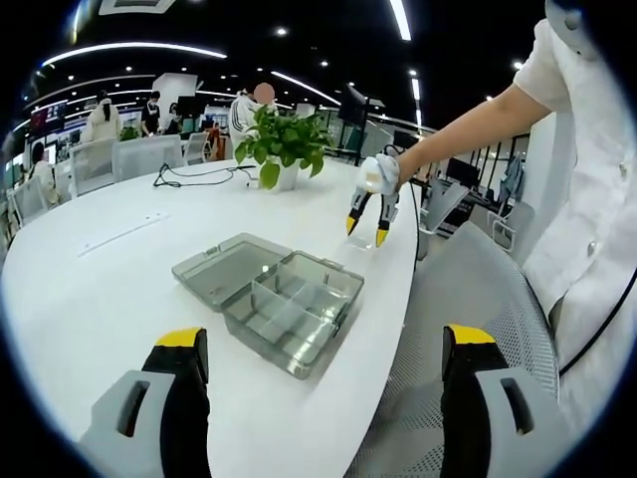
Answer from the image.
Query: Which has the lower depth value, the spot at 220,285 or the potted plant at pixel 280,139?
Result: spot at 220,285
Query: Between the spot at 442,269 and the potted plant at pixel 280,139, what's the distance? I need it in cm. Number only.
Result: 59.9
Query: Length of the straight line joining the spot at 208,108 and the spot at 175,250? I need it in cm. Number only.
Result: 554.3
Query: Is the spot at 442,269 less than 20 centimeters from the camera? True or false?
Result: false
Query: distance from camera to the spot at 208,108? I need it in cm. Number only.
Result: 394.2
